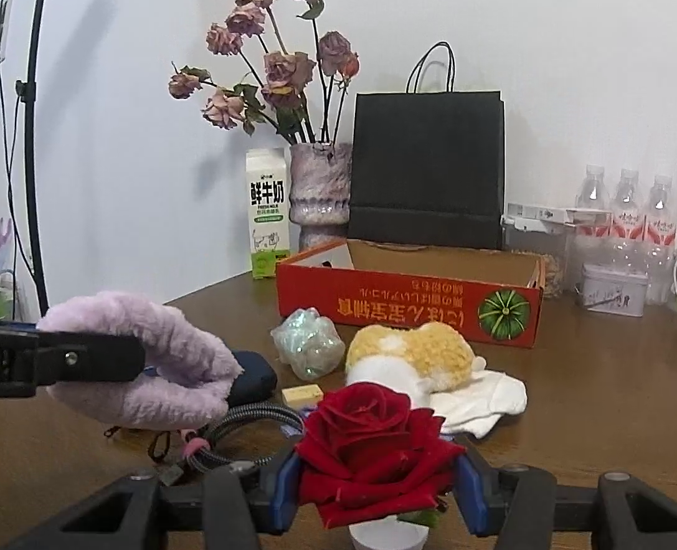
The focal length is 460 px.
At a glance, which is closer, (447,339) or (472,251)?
(447,339)

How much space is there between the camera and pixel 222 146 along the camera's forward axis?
3.342 feet

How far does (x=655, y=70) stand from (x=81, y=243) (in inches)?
61.34

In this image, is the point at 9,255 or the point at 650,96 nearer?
the point at 650,96

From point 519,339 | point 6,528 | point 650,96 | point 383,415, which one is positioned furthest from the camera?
point 650,96

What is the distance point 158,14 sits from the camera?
1.03 metres

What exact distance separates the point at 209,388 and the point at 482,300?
13.90 inches

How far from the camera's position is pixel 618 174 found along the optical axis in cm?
68.2

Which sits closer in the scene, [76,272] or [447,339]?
[447,339]

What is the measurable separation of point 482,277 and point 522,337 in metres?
0.23

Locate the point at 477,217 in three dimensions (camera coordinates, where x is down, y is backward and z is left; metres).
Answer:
(-0.093, -0.696, -0.213)

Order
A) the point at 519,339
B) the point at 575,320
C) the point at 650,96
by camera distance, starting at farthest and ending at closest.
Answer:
the point at 650,96, the point at 575,320, the point at 519,339

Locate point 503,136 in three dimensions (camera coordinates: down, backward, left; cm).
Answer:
(-22.0, -66.0, -24.7)

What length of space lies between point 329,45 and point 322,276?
1.250 feet

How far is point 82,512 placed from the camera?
0.224 feet

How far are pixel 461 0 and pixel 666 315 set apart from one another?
25.94 inches

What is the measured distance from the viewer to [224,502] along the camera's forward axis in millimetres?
77

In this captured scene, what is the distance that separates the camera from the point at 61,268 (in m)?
1.41

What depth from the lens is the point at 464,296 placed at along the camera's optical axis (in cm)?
49.6

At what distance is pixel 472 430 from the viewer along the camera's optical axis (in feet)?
0.99

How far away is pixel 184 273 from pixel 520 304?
0.89 meters

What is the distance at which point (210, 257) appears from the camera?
3.590 feet

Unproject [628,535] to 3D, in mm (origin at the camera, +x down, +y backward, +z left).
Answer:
(41, -55, -46)
